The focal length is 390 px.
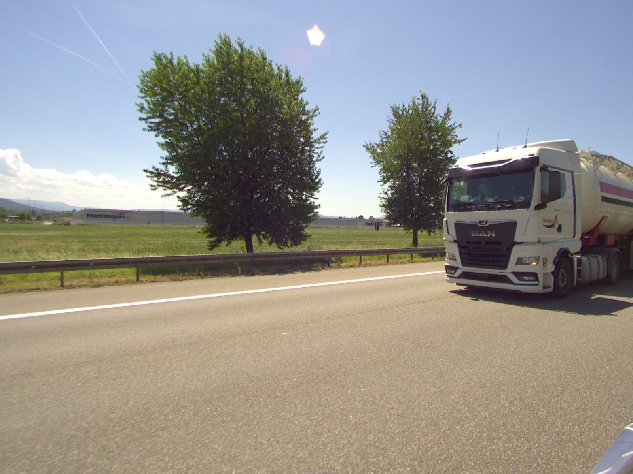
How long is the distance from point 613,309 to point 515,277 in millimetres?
1891

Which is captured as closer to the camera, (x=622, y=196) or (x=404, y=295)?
(x=404, y=295)

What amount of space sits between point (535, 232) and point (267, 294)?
616cm

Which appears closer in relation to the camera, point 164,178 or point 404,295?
point 404,295

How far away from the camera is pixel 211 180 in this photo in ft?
61.5

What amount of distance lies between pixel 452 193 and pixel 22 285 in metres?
12.0

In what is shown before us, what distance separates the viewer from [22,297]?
8783 millimetres

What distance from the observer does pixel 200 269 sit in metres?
13.4

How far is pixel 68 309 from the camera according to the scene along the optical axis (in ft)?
25.7

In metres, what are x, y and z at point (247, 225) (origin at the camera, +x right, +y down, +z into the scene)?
(-3.37, -0.55, 19.18)

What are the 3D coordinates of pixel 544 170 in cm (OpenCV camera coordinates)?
(505, -142, 858)

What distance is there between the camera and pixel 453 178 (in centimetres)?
1016

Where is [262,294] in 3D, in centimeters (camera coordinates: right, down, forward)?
(-125, 130, 919)

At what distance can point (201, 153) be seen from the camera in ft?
65.4

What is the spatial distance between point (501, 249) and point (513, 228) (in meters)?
0.67

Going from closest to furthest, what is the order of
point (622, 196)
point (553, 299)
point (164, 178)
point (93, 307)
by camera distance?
point (93, 307), point (553, 299), point (622, 196), point (164, 178)

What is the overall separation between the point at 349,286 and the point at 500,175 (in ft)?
17.2

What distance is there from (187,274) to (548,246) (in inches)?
426

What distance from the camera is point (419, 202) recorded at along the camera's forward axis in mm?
28805

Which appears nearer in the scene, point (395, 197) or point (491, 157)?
point (491, 157)

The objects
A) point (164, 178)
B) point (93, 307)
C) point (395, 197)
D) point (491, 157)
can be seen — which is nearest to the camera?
point (93, 307)

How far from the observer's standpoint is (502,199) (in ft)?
30.4

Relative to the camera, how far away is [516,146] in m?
9.58
